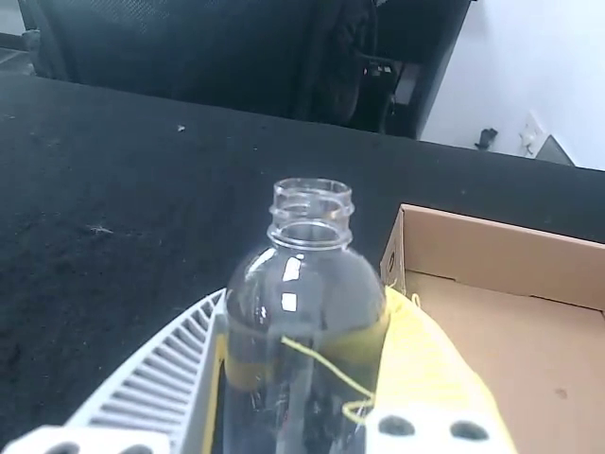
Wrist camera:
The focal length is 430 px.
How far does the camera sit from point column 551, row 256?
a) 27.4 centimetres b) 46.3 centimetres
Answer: a) 27.4 centimetres
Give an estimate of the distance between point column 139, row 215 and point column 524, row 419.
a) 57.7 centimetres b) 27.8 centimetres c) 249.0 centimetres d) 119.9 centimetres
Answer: b) 27.8 centimetres
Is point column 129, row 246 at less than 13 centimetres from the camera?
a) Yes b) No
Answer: b) No
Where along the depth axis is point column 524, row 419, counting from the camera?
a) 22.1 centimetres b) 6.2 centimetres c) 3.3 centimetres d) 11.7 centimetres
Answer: a) 22.1 centimetres
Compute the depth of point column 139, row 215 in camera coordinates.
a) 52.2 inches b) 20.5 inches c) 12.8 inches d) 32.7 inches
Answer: c) 12.8 inches
